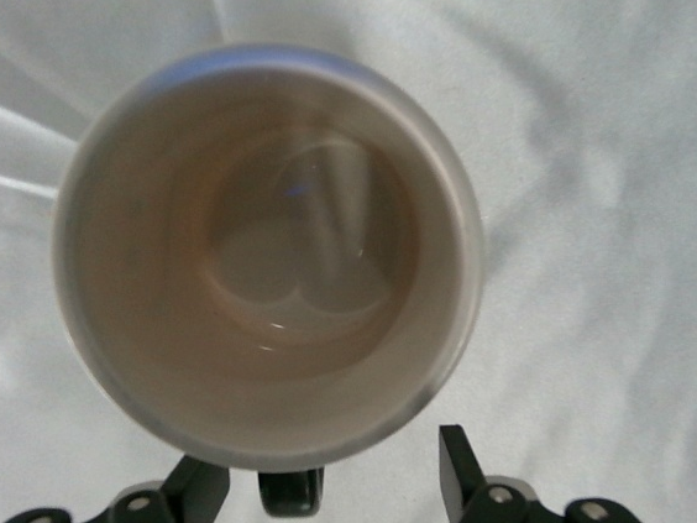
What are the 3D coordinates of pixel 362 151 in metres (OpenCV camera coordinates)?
(0.005, -0.040, 0.176)

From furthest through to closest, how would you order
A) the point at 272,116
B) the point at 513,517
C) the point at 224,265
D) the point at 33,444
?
the point at 33,444
the point at 224,265
the point at 272,116
the point at 513,517

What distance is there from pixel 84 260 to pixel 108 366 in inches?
0.96

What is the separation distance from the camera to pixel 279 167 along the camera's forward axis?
0.179m

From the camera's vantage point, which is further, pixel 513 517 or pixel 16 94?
pixel 16 94

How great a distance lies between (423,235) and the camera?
16.8 centimetres

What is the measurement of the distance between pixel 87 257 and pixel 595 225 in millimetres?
180

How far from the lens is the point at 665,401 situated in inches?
7.92

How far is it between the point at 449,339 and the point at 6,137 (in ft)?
0.598

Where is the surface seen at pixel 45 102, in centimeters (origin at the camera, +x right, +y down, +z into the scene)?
(-11.5, -6.0, 18.5)

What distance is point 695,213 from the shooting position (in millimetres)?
190

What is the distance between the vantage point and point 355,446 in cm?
11.2

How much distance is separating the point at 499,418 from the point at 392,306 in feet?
0.247

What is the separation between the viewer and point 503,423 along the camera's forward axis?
20.2 cm

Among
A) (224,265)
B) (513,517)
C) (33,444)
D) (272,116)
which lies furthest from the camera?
(33,444)

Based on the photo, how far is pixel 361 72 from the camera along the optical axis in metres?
0.124

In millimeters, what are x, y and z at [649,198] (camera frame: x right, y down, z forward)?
(123, -26, 190)

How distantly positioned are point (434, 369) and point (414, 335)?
0.020 m

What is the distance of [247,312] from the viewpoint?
0.177 metres

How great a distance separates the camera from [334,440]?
0.112 m

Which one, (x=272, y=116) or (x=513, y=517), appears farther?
(x=272, y=116)

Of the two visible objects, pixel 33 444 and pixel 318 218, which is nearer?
pixel 318 218

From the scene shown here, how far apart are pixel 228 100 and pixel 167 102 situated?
0.019 metres
